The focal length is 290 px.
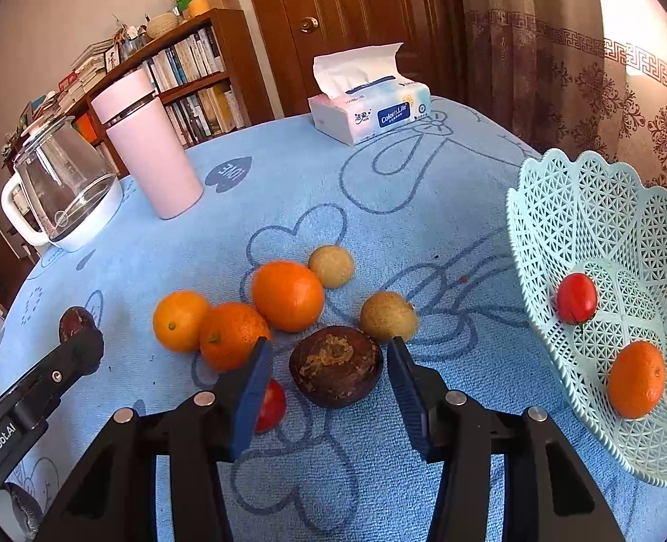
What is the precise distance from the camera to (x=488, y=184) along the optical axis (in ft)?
0.68

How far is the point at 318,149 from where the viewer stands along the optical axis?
0.972 ft

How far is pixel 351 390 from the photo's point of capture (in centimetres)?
11.1

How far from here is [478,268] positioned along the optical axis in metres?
0.16

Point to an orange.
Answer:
(636, 379)

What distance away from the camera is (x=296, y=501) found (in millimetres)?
96

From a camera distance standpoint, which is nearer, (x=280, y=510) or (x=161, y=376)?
(x=280, y=510)

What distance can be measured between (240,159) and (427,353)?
1.013 feet

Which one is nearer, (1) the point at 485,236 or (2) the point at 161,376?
(2) the point at 161,376

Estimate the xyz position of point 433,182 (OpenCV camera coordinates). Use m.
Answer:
(0.084, -0.074, 0.220)

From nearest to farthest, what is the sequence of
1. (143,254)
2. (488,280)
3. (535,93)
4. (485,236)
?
1. (488,280)
2. (485,236)
3. (143,254)
4. (535,93)

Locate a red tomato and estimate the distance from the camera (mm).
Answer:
[272, 407], 113 mm

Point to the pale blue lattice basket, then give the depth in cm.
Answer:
(563, 210), 14.5 cm

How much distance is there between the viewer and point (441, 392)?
79 mm

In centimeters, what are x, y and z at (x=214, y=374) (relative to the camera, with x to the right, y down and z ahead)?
(-6.9, 6.0, 14.7)

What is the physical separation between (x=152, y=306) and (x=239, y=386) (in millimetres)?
153

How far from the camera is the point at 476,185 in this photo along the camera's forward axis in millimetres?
210

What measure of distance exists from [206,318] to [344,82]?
295 mm

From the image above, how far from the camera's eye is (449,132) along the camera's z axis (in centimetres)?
27.7

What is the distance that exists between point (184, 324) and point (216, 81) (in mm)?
1089
